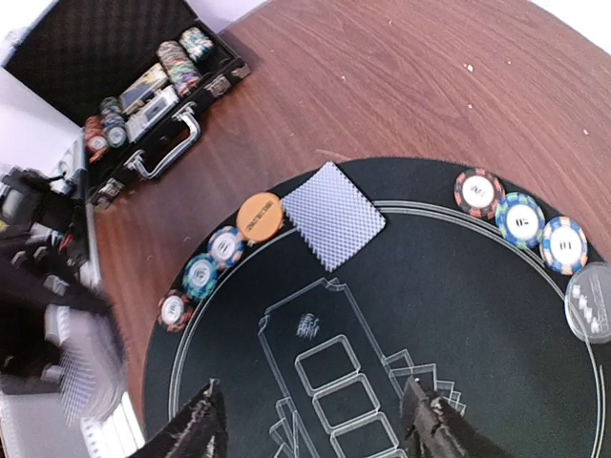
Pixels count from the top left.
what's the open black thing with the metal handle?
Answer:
It's a carrying case holding poker chips and cards.
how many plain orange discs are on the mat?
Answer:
There is one orange disc.
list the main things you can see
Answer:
poker chips, open case, black mat, wooden table, patterned square, gripper fingers
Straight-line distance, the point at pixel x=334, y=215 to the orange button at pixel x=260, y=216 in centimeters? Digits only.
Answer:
7.3
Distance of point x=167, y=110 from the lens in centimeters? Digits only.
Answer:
37.5
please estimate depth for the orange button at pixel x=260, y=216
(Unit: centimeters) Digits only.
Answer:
30.7
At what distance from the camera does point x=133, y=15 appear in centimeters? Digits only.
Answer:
40.5
